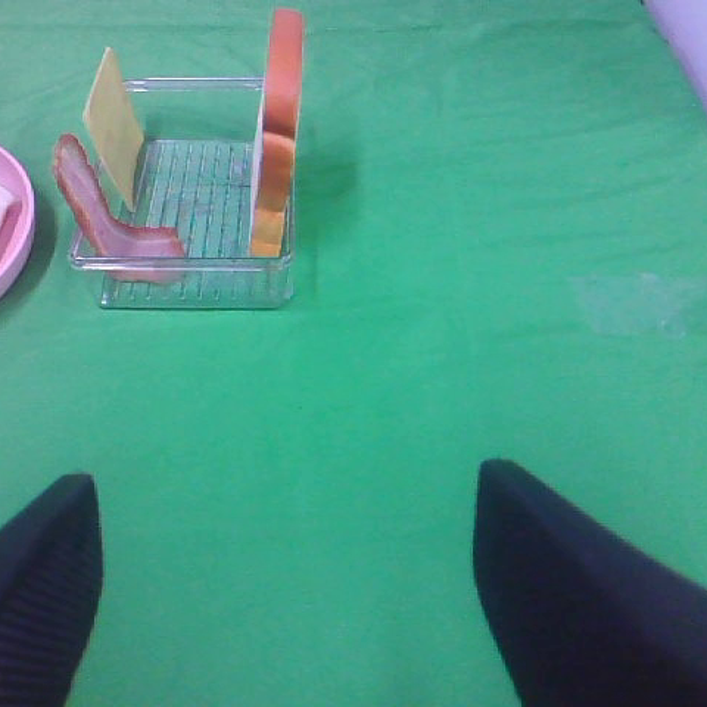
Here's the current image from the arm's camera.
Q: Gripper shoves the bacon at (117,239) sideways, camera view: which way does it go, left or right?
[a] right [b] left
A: b
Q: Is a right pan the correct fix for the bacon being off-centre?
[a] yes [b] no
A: b
